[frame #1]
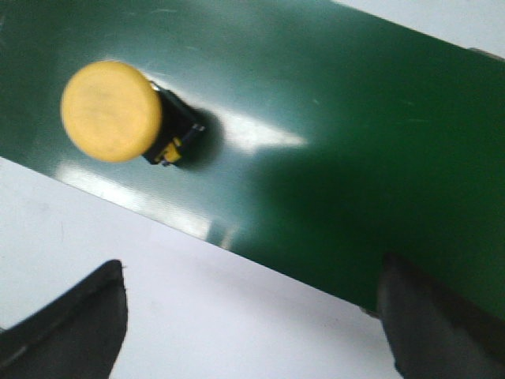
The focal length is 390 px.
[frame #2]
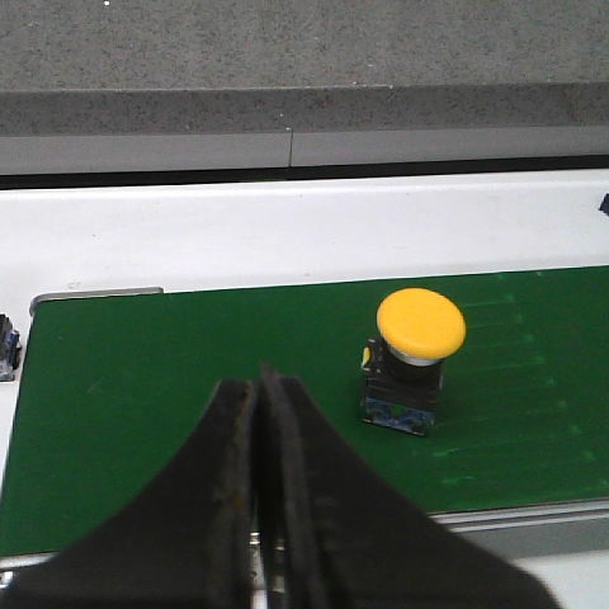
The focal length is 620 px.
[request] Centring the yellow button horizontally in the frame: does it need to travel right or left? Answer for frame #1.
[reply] right
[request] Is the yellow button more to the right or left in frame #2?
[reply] right
